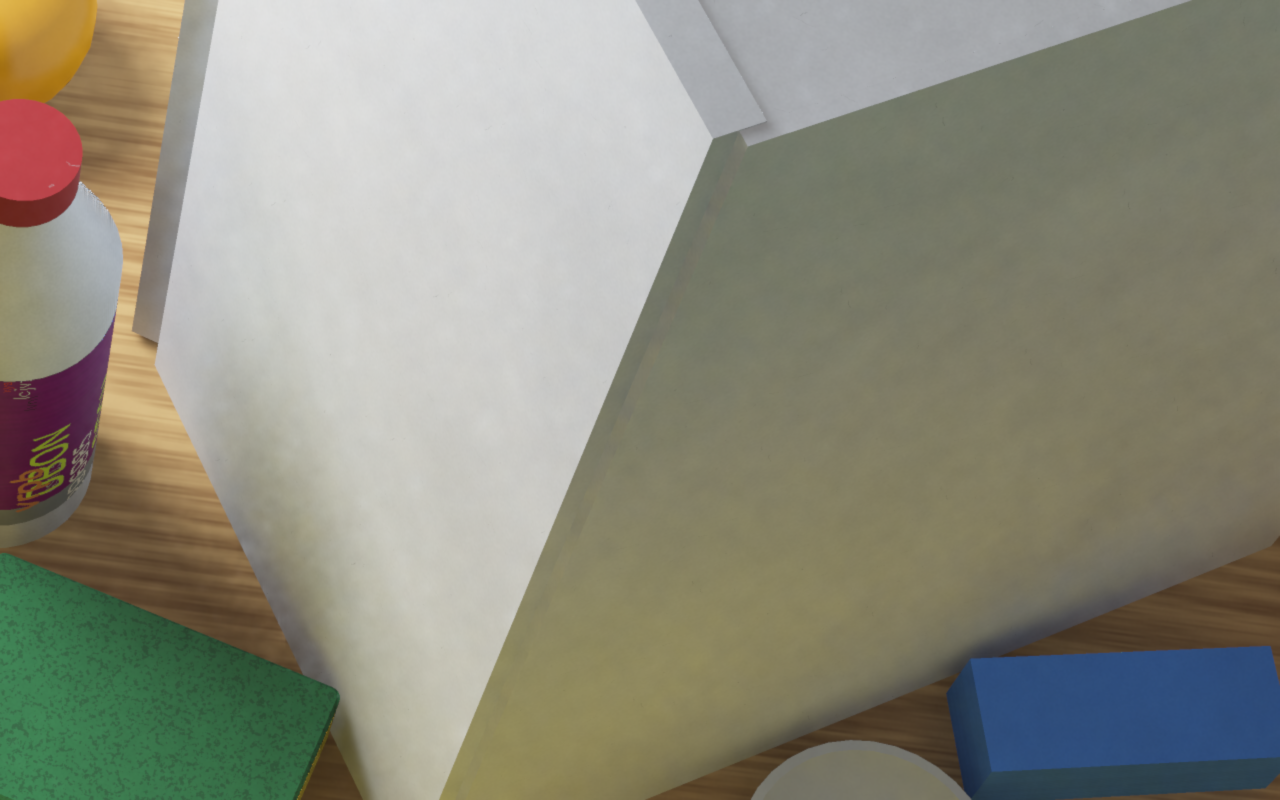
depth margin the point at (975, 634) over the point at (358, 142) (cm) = 20.3
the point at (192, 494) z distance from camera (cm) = 103.5
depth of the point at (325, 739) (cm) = 99.5
